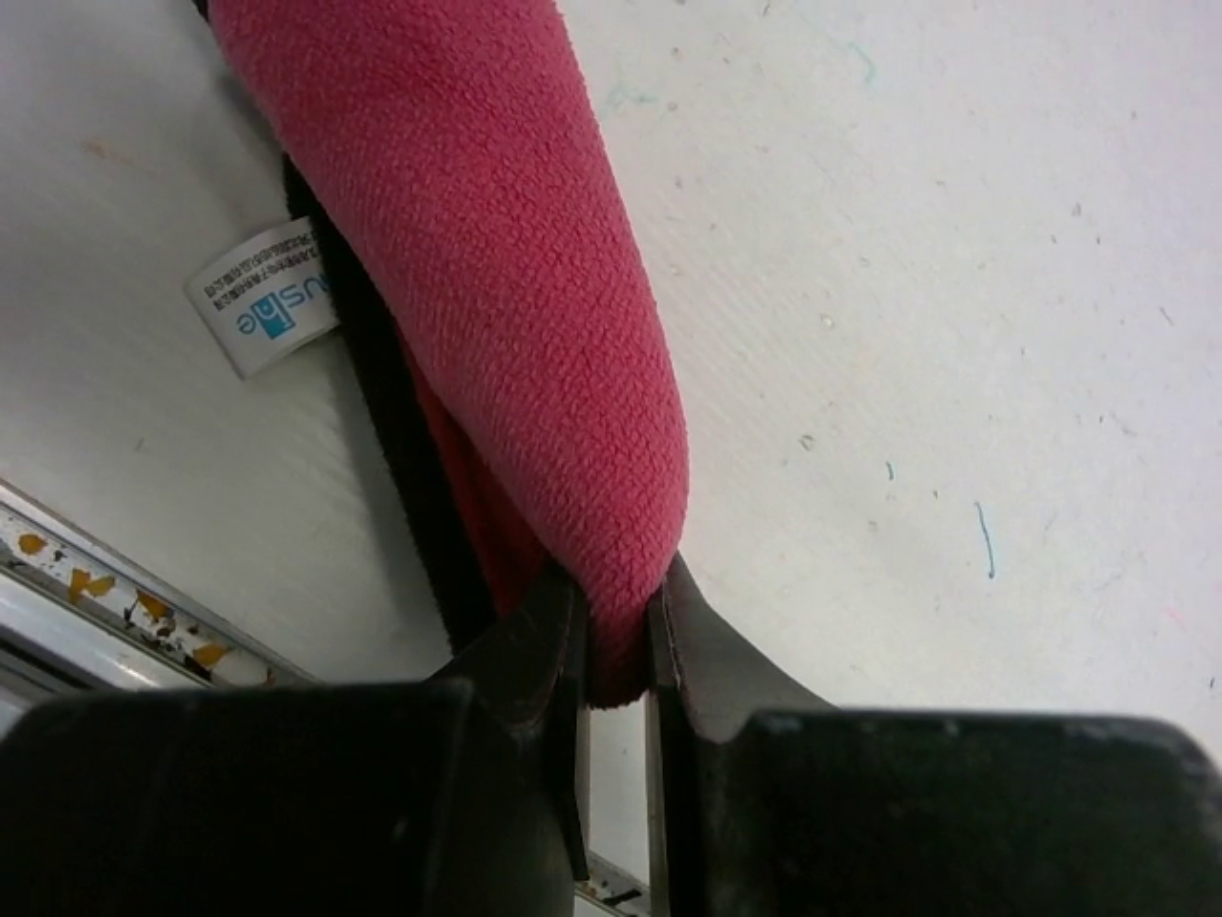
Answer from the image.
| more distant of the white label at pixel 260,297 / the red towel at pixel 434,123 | The white label |
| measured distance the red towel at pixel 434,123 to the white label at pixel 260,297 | 2 inches |
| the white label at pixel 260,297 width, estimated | 1 inch |
